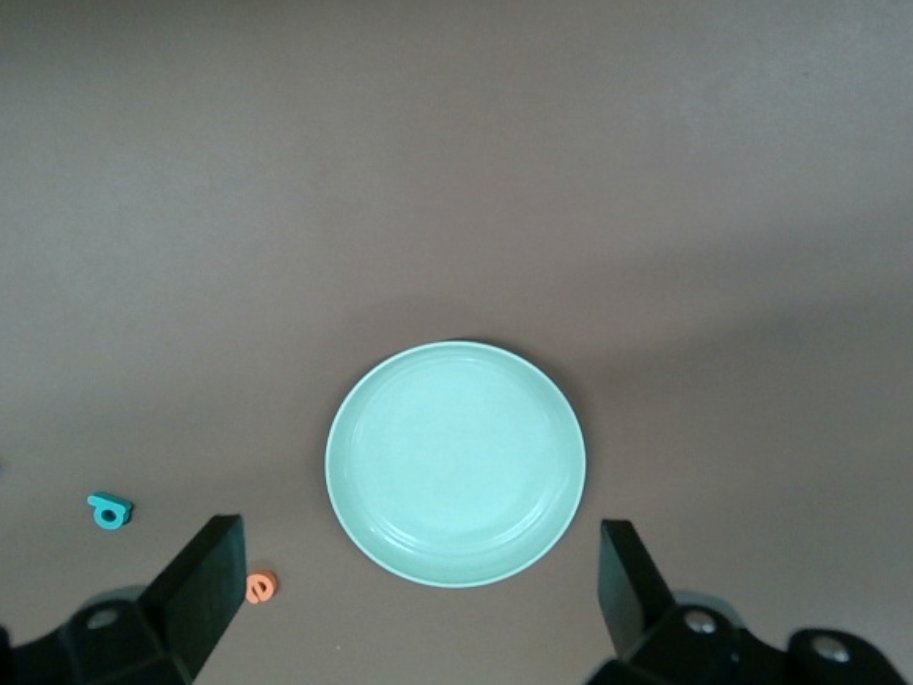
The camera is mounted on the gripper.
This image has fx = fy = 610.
How far forward, along the gripper's axis, is the green plate seen at x=456, y=462 from the tips of the jaws? Reply in plain English.
Close to 0.306 m.
My fingers vs the green plate seen at x=456, y=462: how far apart, left to right? Reply in plain English.
It's 0.005 m to the right.
